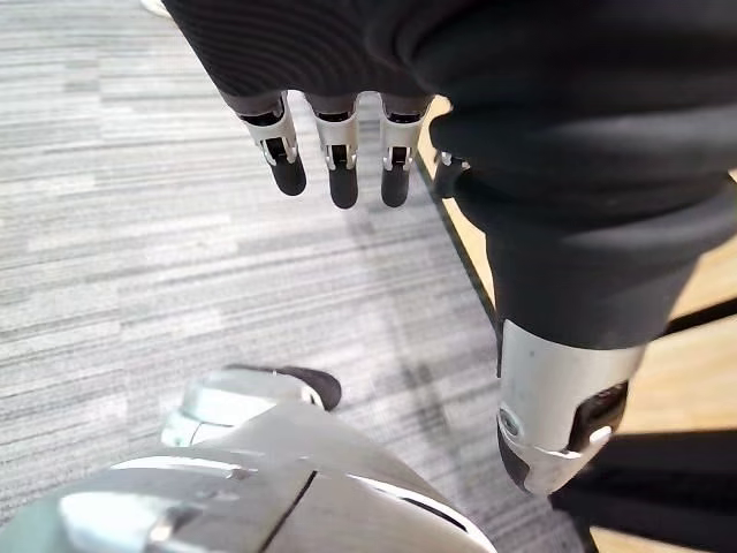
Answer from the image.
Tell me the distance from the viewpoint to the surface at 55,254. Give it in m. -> About 0.560 metres.
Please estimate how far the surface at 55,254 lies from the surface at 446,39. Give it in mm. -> Estimated: 733 millimetres.
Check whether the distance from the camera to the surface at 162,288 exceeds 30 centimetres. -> yes
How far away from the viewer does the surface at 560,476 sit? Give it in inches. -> It's about 3.9 inches away.
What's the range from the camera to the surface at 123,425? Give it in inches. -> Approximately 19.4 inches.
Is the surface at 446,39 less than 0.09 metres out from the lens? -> yes
